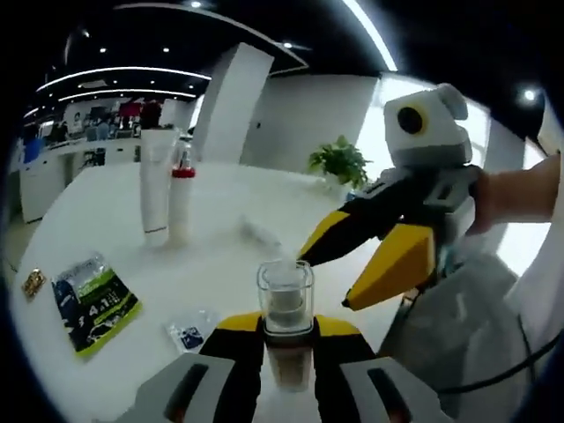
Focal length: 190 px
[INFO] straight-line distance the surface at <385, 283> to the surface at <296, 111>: 10.7 ft.
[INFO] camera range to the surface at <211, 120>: 6.8 ft.
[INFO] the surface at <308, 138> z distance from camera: 8.6 ft.
